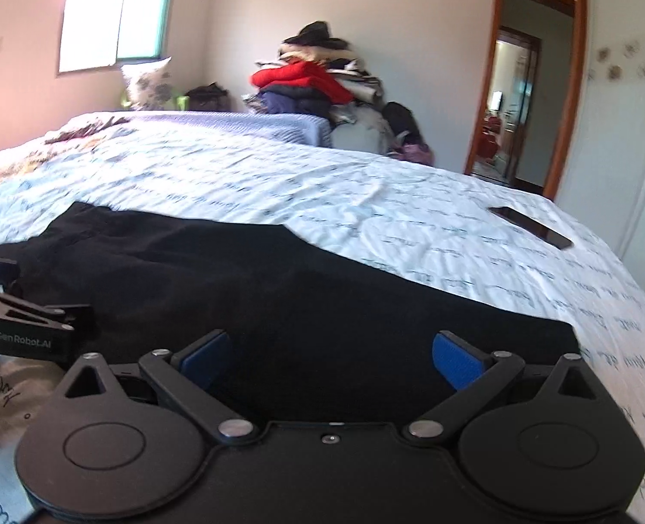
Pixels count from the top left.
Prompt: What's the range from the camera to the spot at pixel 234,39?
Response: about 2.343 meters

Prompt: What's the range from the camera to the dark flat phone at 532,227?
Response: about 0.456 meters

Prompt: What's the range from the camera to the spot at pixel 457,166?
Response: about 2.352 meters

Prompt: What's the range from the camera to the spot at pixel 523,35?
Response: about 2.518 meters

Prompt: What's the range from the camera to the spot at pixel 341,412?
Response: about 0.160 meters

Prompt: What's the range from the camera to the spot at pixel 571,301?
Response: about 0.275 meters

